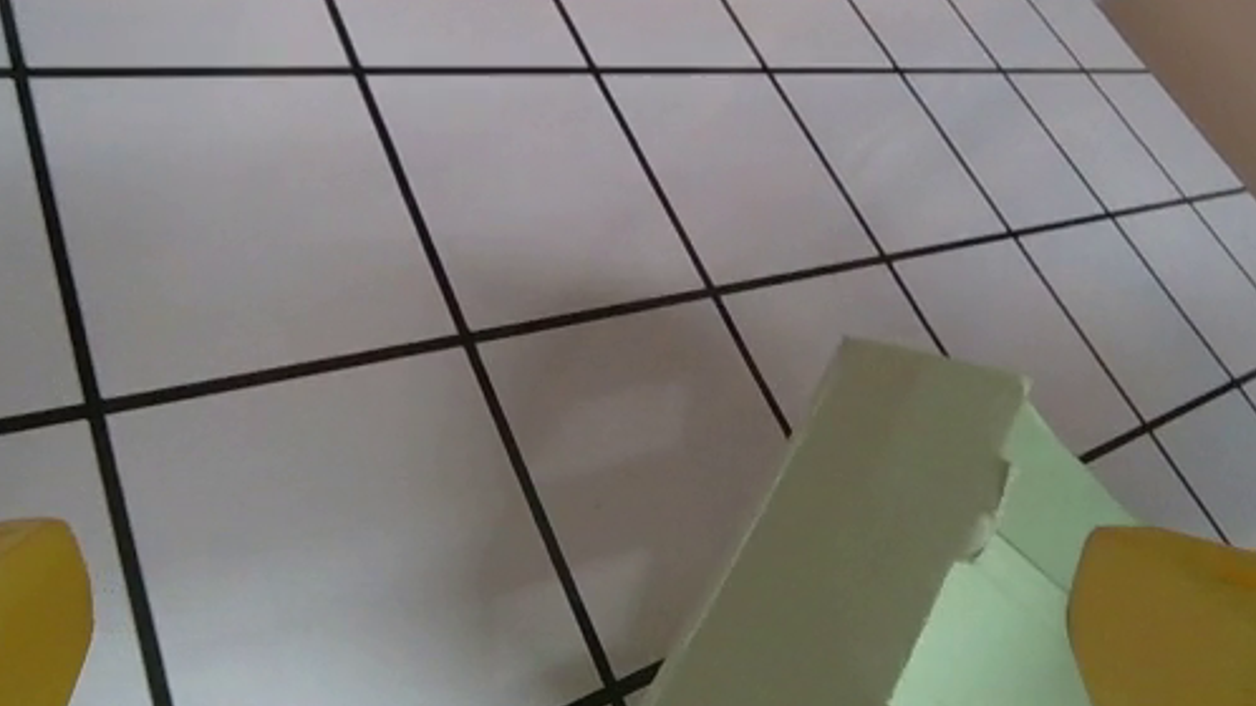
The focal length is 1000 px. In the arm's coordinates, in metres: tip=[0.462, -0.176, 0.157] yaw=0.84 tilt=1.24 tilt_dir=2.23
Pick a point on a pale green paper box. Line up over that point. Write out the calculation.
Pale green paper box: at (876, 659)
Going straight down, the gripper lands: below the image
Gap right in the image ≈ 0.079 m
Gap up in the image ≈ 0.016 m
Image right, in the arm's axes = (cos(yaw), sin(yaw)) = (cos(0.84), sin(0.84)) = (0.667, 0.745)
Image up, in the arm's axes = (-sin(yaw), cos(yaw)) = (-0.745, 0.667)
Move = gap right * image right + gap up * image up = 0.079 * (0.667, 0.745) + 0.016 * (-0.745, 0.667) = (0.041, 0.070) m
Target = tip + move = (0.462, -0.176) + (0.041, 0.070) = (0.503, -0.106) m
Distance to move = sqrt(0.041^2 + 0.070^2) = 0.081 m
Lined up before moving (within 0.02 m)? 0.081 >= 0.02, so no
